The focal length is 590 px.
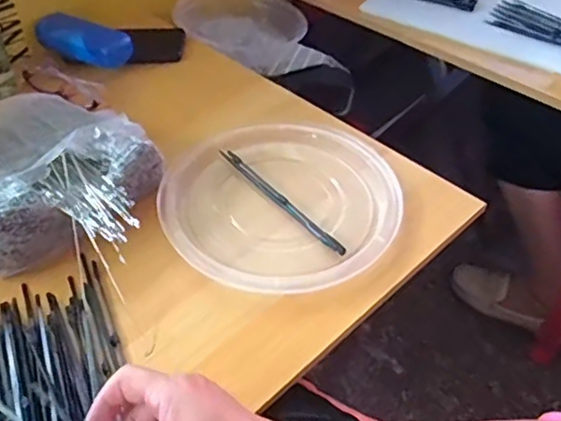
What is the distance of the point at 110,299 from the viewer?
503 millimetres

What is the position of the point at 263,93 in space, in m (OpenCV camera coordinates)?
(-0.021, -0.144, 0.720)

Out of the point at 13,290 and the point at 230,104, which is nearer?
the point at 13,290

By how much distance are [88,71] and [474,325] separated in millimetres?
815

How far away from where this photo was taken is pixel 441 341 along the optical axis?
109.9cm

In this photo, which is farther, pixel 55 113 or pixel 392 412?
pixel 392 412

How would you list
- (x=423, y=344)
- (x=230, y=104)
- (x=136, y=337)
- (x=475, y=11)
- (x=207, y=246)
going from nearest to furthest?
(x=136, y=337)
(x=207, y=246)
(x=230, y=104)
(x=475, y=11)
(x=423, y=344)

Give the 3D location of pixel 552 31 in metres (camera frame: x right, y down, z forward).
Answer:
(0.393, -0.260, 0.875)

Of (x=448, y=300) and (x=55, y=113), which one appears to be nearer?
(x=55, y=113)

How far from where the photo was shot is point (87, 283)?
518 millimetres

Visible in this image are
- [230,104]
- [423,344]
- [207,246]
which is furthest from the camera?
[423,344]

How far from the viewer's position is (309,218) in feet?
1.85

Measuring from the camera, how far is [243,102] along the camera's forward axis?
28.40 inches

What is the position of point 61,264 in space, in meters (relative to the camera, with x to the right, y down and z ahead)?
(-0.208, 0.051, 0.544)

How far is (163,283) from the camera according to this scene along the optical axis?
51.0 cm

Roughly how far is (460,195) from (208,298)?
28.0 cm

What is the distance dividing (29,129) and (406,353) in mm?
773

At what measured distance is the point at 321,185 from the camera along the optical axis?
0.61 m

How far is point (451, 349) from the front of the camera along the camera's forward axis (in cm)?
108.7

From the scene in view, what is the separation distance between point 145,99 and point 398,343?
2.137 ft

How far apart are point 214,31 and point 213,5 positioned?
5.9 cm

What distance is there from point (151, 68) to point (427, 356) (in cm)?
69.6

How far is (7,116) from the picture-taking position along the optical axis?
1.994 feet
